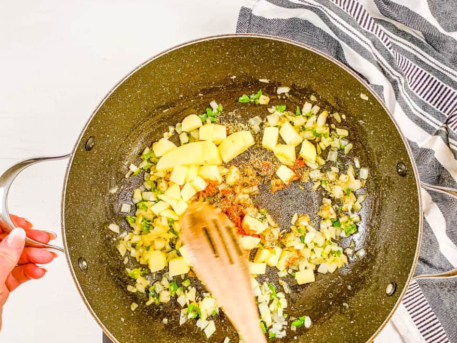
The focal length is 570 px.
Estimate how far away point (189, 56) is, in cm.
58.3
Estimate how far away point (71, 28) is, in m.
0.612
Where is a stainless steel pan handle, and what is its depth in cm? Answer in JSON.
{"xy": [3, 195], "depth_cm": 48.6}
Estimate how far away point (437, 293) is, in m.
0.578
